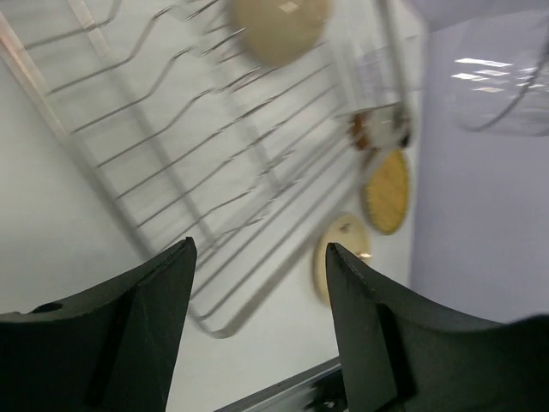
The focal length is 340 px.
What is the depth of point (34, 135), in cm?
25.1
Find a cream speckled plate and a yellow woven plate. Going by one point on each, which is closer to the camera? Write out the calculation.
Cream speckled plate: at (347, 231), depth ≈ 56.2 cm
Yellow woven plate: at (388, 188), depth ≈ 65.4 cm
Comparison: 56.2 < 65.4
Closer to the camera: cream speckled plate
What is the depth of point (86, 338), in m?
0.065
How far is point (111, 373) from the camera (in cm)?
7.6
